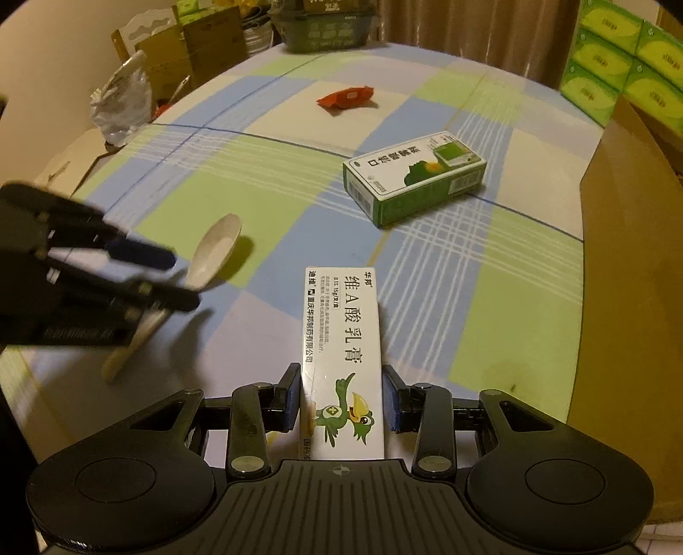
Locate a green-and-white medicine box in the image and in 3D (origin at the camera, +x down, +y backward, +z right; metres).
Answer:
(414, 174), at (-0.093, -0.229, 0.058)

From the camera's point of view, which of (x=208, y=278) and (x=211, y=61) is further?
(x=211, y=61)

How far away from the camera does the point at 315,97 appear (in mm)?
368

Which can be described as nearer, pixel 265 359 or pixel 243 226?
pixel 265 359

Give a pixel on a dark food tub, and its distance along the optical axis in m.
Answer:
(329,26), 0.431 m

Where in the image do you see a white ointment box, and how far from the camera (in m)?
[342,341], 0.139 m

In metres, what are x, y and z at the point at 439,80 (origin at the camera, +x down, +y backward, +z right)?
(-0.338, -0.401, 0.156)

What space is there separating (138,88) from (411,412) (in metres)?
1.24

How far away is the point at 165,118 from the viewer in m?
0.39

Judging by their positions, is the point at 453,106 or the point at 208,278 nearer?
the point at 208,278

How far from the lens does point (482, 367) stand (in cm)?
17.8

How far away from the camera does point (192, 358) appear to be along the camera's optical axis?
189mm

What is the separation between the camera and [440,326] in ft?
0.64

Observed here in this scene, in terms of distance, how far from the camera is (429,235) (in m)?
0.23

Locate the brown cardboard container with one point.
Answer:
(632, 256)

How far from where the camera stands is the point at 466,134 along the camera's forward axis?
1.022 feet

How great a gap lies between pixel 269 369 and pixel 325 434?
76 millimetres

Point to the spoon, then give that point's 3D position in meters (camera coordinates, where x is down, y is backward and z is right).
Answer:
(213, 252), at (-0.032, -0.220, -0.092)

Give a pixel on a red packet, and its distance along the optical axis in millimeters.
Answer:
(346,97), 331 millimeters

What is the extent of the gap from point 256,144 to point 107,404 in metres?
0.29

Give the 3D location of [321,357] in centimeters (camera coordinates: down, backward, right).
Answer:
(2.6, -13.5, -0.8)

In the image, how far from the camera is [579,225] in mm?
238

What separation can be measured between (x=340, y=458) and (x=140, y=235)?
260mm
